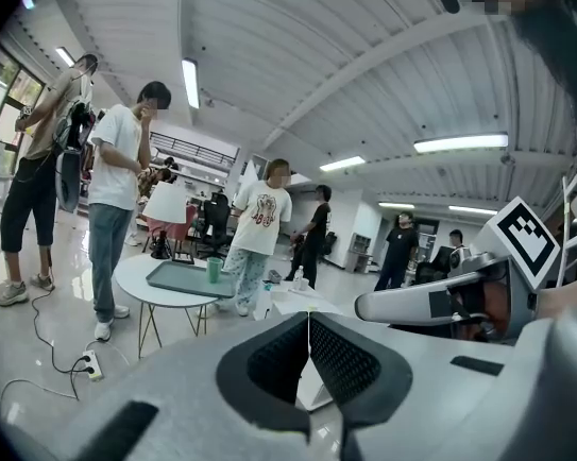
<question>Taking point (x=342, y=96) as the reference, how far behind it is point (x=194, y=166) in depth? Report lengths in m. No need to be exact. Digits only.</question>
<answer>1.9</answer>
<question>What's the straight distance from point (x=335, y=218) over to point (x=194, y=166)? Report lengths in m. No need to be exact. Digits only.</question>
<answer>4.5</answer>
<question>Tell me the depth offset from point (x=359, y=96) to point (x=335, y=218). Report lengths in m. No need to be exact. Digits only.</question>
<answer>3.8</answer>
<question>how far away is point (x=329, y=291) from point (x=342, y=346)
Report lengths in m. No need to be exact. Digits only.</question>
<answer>3.0</answer>
